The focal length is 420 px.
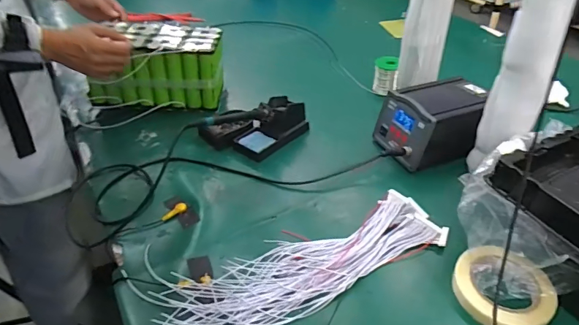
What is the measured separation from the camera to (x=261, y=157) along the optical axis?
2.504 ft

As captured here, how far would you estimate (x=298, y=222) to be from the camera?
2.089 feet

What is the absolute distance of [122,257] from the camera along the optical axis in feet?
1.94

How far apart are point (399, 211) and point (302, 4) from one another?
49.41 inches

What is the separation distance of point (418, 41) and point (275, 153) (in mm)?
326

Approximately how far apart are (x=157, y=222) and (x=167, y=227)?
22 mm

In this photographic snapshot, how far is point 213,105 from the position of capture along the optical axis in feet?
2.94

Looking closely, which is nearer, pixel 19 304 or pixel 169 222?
pixel 169 222

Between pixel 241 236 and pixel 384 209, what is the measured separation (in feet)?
0.71

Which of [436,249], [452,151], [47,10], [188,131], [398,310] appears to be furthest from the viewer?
[47,10]

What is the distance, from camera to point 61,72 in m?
1.05

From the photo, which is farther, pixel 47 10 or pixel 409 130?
pixel 47 10

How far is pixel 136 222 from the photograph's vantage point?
0.64m

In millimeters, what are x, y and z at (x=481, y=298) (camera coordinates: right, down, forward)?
(236, 167, 514)

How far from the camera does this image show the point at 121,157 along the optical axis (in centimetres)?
79.0

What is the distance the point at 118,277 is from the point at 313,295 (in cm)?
25.9

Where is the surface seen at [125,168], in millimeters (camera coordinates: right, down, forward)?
(-285, 10, 731)

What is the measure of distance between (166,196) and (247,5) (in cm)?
112.2

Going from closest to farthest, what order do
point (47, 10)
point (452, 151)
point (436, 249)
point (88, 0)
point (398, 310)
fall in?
point (398, 310), point (436, 249), point (452, 151), point (88, 0), point (47, 10)

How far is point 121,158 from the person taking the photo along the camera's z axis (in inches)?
31.03

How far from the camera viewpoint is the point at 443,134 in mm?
674

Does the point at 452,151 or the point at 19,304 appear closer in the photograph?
the point at 452,151

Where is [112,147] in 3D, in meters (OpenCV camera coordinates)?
(-0.345, -0.030, 0.822)
